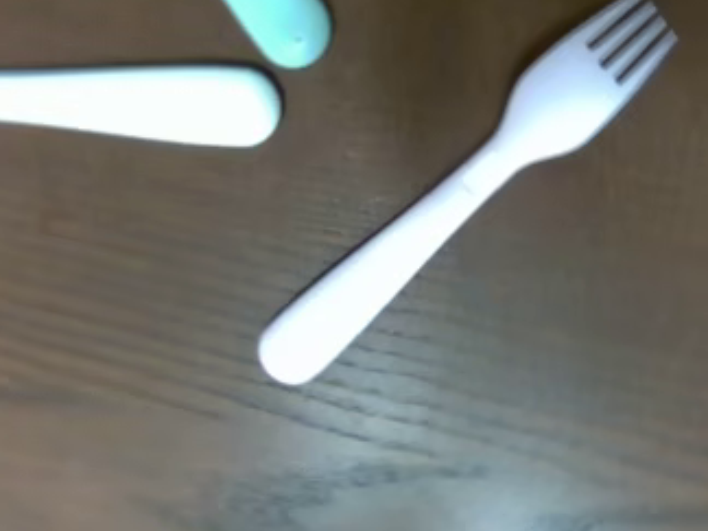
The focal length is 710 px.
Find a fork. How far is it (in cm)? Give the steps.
Position in the image: (575, 86)
Edges: (278, 380), (655, 10)
Apparent size = √((655 − 278)² + (380 − 10)²) = 528 px
Actual size ≈ 16.0 cm
Depth = focal length × actual size / apparent size = 710 × 16.0 / 528 = 21.5 cm
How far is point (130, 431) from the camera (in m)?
0.244
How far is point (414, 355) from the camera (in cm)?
23.2
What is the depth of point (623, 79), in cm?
20.2
